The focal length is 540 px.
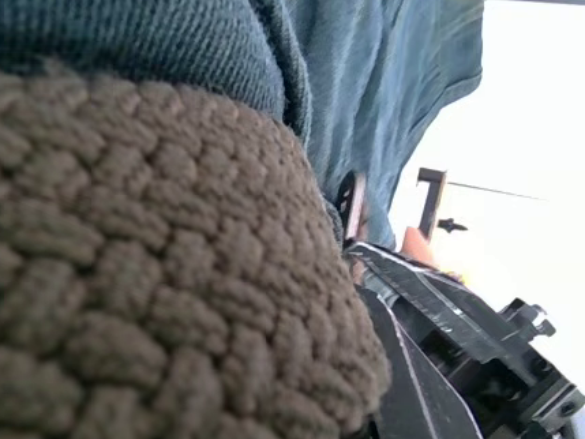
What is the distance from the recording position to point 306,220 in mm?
65

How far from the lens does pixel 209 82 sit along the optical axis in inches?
2.81

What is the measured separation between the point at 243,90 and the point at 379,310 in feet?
0.13

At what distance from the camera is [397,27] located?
0.868 feet

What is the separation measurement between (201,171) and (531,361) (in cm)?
12.4

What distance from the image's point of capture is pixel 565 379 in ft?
0.48

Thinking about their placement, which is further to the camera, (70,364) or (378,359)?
(378,359)

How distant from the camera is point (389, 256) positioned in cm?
13.7

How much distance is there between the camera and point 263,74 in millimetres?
80

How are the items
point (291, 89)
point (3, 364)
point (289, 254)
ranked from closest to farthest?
point (3, 364) < point (289, 254) < point (291, 89)

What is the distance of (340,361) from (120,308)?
0.97 inches

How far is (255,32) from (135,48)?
0.02m

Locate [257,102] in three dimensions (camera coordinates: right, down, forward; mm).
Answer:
(-5, -17, 80)

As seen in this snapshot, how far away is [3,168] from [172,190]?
0.02 m

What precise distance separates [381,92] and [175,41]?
19.6cm

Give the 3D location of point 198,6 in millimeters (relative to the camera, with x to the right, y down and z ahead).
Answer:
(-12, -26, 67)

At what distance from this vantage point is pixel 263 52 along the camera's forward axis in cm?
7.9

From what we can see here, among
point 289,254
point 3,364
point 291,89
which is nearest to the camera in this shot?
point 3,364

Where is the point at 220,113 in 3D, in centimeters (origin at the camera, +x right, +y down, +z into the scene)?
(-0.9, -1.3, 6.6)

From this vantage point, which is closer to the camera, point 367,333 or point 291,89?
point 367,333

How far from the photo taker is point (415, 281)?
135 mm

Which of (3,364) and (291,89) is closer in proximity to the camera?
(3,364)

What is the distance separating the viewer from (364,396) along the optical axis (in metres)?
0.06
